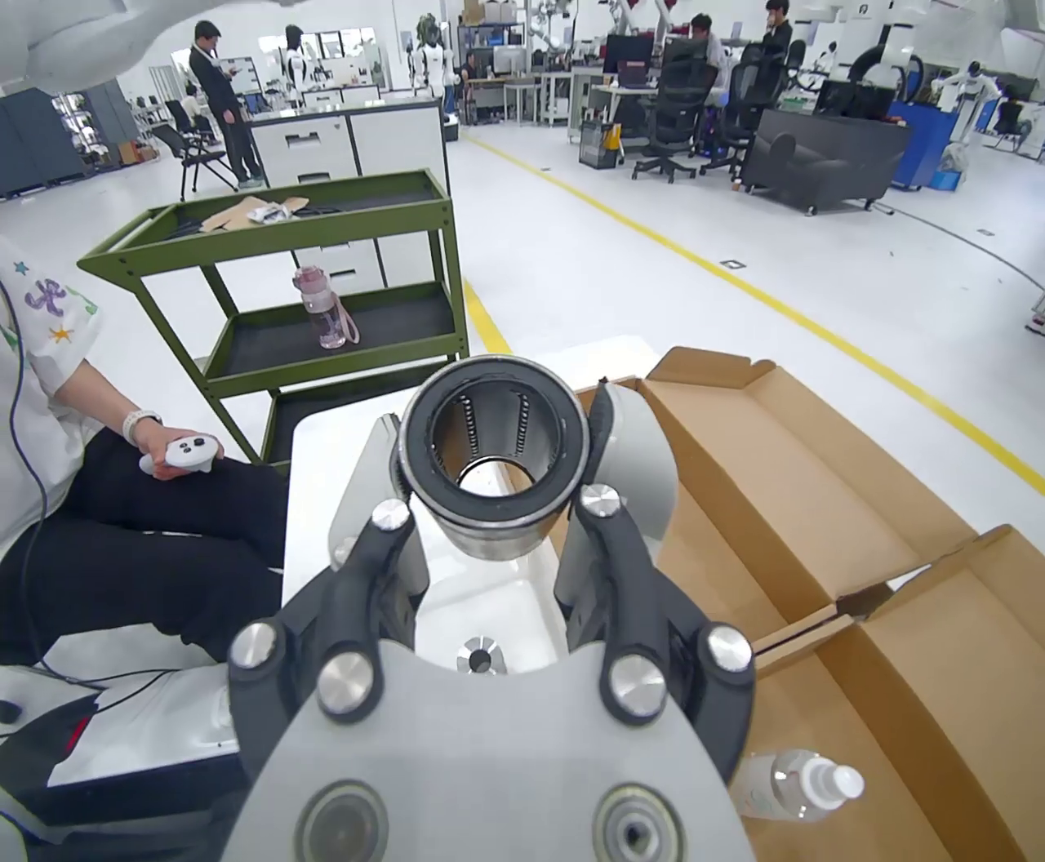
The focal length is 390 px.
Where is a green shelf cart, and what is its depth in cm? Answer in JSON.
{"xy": [270, 348], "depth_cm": 105.9}
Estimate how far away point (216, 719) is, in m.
0.507
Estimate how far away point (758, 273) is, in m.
1.993
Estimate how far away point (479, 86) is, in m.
5.050
